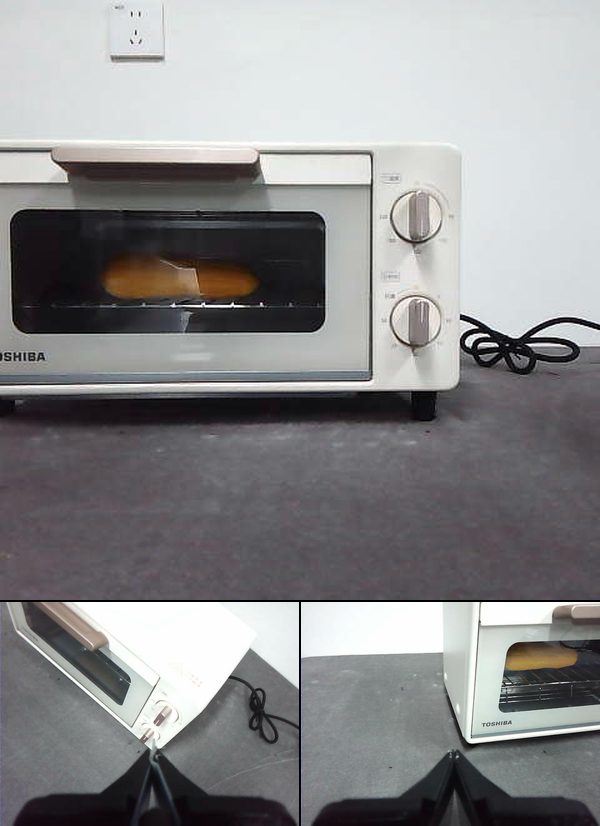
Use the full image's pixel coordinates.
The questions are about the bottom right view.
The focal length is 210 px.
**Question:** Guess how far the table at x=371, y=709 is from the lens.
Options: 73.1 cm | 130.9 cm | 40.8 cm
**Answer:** 40.8 cm

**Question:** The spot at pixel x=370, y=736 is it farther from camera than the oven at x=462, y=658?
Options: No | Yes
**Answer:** Yes

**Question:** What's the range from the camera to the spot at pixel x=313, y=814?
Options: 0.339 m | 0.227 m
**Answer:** 0.227 m

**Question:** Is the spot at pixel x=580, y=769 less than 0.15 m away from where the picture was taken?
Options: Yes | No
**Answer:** No

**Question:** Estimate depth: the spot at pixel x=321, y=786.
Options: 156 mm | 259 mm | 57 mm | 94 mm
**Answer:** 259 mm

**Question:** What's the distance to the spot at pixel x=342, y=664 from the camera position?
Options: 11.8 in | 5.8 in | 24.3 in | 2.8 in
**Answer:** 24.3 in

